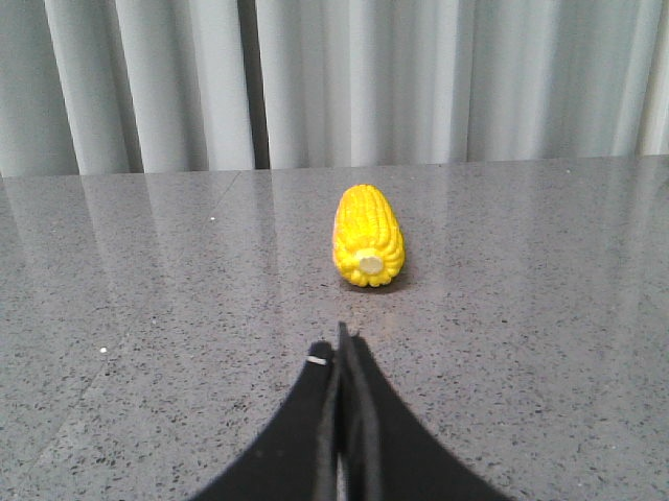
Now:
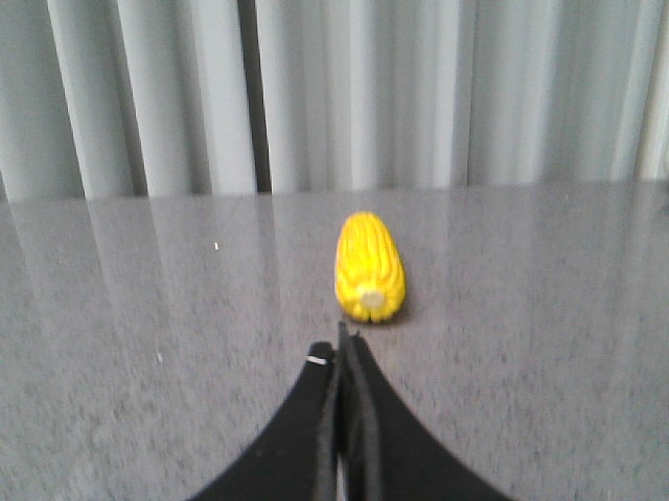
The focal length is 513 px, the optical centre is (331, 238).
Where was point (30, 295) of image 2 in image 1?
[23, 264]
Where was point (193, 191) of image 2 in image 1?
[191, 169]
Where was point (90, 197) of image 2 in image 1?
[85, 174]
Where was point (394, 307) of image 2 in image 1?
[393, 272]
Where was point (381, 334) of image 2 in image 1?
[379, 298]
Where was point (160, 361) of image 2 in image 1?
[154, 325]
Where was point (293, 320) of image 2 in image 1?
[289, 287]
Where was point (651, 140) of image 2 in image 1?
[654, 114]
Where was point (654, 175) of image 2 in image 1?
[657, 152]
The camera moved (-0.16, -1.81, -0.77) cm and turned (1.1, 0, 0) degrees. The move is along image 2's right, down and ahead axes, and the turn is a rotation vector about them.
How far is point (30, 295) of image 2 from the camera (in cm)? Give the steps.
Match in image 1: (23, 264)
Lens distortion: small
With the camera's turn undone = (23, 264) rotated by (-1.1, 0, 0) degrees = (23, 274)
Disparity in y = 274 − 295 = -21 px
Pixels from centre = 274 − 238 = 36 px
Depth = (focal length × move down − pixels from centre × move ahead) ÷ disparity = (513 × (-1.81) − 36 × (-0.77)) ÷ (-21) = (-928.53 − (-27.72)) ÷ (-21) = -900.81 ÷ (-21) = 42.9 cm
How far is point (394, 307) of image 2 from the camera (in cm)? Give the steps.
Match in image 1: (393, 272)
Lens distortion: small
With the camera's turn undone = (393, 272) rotated by (-1.1, 0, 0) degrees = (393, 282)
Disparity in y = 282 − 307 = -25 px
Pixels from centre = 282 − 238 = 44 px
Depth = (focal length × move down − pixels from centre × move ahead) ÷ disparity = (513 × (-1.81) − 44 × (-0.77)) ÷ (-25) = (-928.53 − (-33.88)) ÷ (-25) = -894.65 ÷ (-25) = 35.8 cm
